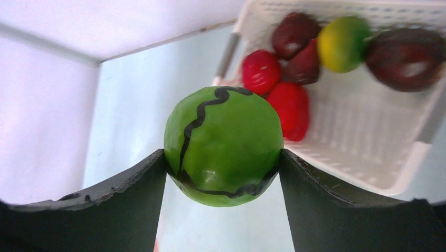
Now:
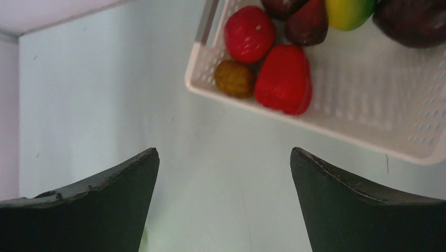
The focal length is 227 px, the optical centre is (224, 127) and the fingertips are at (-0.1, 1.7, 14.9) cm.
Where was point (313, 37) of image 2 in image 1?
[306, 77]
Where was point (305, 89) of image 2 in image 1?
[298, 119]
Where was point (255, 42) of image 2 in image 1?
[261, 79]
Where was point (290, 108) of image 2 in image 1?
[284, 135]
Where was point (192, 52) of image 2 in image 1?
[214, 83]
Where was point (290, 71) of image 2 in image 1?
[287, 104]
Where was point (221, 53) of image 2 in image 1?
[240, 85]
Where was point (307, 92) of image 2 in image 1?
[301, 122]
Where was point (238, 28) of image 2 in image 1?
[248, 67]
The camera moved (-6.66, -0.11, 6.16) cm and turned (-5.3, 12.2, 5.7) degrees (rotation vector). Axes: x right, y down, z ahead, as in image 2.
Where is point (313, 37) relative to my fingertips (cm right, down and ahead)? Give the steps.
Match in image 1: (306, 77)
Lens distortion: small
With the camera's turn undone = (306, 77) rotated by (5.3, -12.2, -5.7) degrees = (250, 52)
Parallax in x = 250 − 313 = -63 px
Pixels from centre = 250 − 224 = 26 px
Depth = (focal length × move right − pixels from centre × move ahead) ÷ parallax = (227 × (-6.66) − 26 × 6.16) ÷ (-63) = (-1511.82 − 160.16) ÷ (-63) = -1671.98 ÷ (-63) = 26.5 cm
Right of the camera = (x − centre x) × depth ÷ focal length = (313 − 224) × 26.5 ÷ 227 = 10.4 cm
Down from the camera = (y − centre y) × depth ÷ focal length = (37 − 127) × 26.5 ÷ 227 = -10.5 cm
Offset = (right, down, depth) − fingertips = (10.4, -10.5, 26.5) − (-0.1, 1.7, 14.9) = (10.5, -12.2, 11.6) cm
If I closed now, would that point be between the fingertips? no
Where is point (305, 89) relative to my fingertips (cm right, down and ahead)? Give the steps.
Match in image 1: (298, 119)
Lens distortion: small
With the camera's turn undone = (298, 119) rotated by (5.3, -12.2, -5.7) degrees = (246, 94)
Parallax in x = 246 − 305 = -59 px
Pixels from centre = 246 − 224 = 22 px
Depth = (focal length × move right − pixels from centre × move ahead) ÷ parallax = (227 × (-6.66) − 22 × 6.16) ÷ (-59) = (-1511.82 − 135.52) ÷ (-59) = -1647.34 ÷ (-59) = 27.9 cm
Right of the camera = (x − centre x) × depth ÷ focal length = (305 − 224) × 27.9 ÷ 227 = 10.0 cm
Down from the camera = (y − centre y) × depth ÷ focal length = (89 − 127) × 27.9 ÷ 227 = -4.7 cm
Offset = (right, down, depth) − fingertips = (10.0, -4.7, 27.9) − (-0.1, 1.7, 14.9) = (10.1, -6.4, 13.0) cm
If I closed now, would that point be between the fingertips? no
